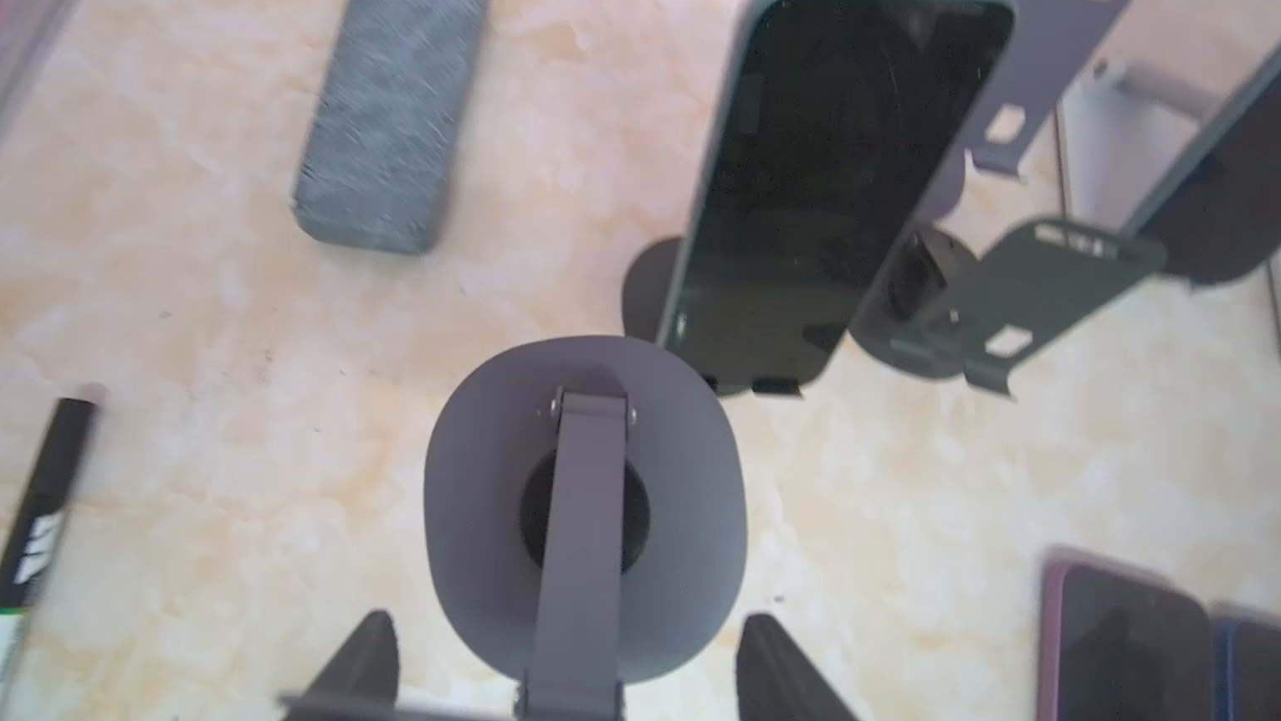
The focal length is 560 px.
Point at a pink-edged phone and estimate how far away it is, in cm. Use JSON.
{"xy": [1124, 641], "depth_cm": 25.6}
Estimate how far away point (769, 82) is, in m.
0.148
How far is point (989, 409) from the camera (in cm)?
28.8
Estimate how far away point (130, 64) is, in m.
0.305
